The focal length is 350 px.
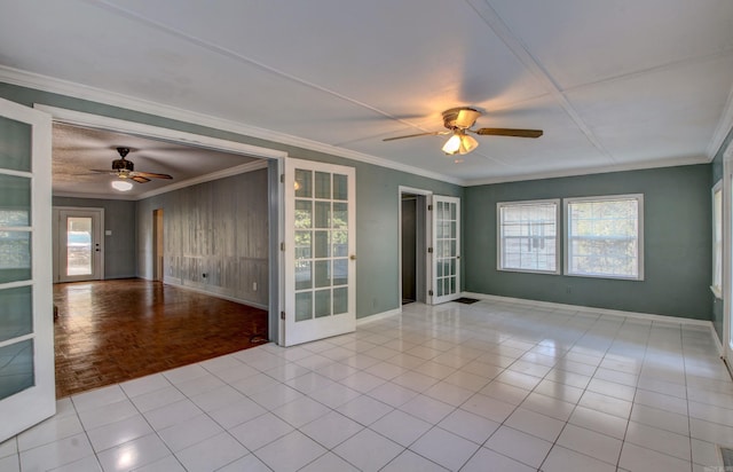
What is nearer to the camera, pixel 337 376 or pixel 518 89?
pixel 518 89

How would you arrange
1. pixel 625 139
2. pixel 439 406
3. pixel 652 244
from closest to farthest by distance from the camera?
1. pixel 439 406
2. pixel 625 139
3. pixel 652 244

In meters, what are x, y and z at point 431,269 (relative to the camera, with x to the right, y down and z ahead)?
(1.22, 0.64, 6.54)

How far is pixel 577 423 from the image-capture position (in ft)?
8.11

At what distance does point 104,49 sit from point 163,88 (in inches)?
23.1

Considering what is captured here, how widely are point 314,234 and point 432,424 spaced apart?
2.60 metres

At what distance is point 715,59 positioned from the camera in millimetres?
2215

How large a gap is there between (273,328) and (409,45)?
3.49 m

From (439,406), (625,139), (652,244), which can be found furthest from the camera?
(652,244)

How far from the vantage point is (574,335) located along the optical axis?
4.62 meters

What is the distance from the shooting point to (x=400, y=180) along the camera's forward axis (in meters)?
5.84

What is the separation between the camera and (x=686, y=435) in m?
2.32

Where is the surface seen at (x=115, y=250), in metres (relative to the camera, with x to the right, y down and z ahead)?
(-7.61, 0.43, 10.46)

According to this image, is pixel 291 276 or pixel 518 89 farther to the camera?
pixel 291 276

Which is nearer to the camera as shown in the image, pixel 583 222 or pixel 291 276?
pixel 291 276

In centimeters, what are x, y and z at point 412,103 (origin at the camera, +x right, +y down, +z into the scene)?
(40, -115, 300)

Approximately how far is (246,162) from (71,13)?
4.25 m

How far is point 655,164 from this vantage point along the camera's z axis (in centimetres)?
529

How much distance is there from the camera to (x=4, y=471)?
6.38 feet

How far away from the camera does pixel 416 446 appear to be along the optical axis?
86.7 inches

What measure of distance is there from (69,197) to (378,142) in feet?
32.9

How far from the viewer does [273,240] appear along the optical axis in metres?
4.22

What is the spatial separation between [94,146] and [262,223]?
2.59 metres
